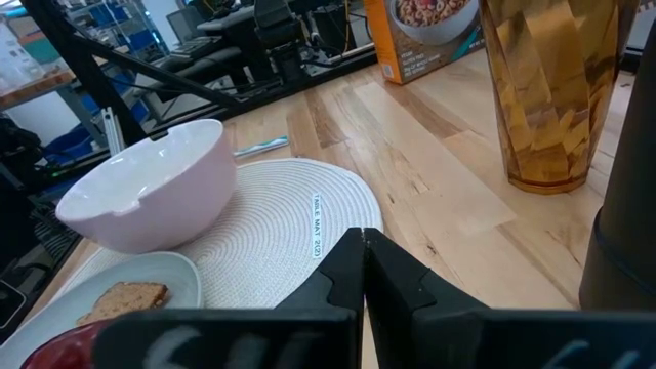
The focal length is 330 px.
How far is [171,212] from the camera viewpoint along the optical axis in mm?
309

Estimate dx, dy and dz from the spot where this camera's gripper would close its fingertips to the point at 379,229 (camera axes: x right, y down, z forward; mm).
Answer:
(32, 18, 188)

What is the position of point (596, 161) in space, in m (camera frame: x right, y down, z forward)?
(0.225, -0.023, 0.280)

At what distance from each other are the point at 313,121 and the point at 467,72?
26.1cm

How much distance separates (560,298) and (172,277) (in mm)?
309

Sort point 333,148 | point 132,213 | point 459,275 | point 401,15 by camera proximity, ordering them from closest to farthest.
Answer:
point 459,275
point 132,213
point 333,148
point 401,15

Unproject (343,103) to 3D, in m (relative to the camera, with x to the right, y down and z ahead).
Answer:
(0.021, -0.150, 0.586)

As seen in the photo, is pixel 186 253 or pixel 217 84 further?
pixel 217 84

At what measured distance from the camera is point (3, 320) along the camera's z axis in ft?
1.133

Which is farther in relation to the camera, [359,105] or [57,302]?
[359,105]

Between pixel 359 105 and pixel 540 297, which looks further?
pixel 359 105

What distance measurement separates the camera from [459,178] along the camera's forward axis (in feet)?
1.049

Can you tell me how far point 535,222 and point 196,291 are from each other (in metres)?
0.277

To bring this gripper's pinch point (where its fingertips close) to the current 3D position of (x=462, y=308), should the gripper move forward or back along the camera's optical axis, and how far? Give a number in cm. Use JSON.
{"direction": "back", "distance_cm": 5.1}

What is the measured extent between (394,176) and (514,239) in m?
0.142

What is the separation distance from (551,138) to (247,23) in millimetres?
1145

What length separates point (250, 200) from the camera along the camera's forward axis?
0.407 m

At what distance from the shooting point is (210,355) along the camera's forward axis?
0.035 m

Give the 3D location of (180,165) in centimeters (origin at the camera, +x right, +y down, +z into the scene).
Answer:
(-20.3, -3.0, 44.5)

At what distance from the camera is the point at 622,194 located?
133mm

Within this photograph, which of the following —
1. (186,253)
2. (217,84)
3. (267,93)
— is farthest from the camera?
(217,84)

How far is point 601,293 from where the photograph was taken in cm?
15.9

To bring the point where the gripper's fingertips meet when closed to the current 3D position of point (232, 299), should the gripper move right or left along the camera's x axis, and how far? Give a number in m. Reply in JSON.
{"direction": "left", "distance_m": 0.096}

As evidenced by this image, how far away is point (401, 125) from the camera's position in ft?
1.478

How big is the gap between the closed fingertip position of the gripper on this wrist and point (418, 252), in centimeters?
16.8

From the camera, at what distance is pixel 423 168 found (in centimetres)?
35.3

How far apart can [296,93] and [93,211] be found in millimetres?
466
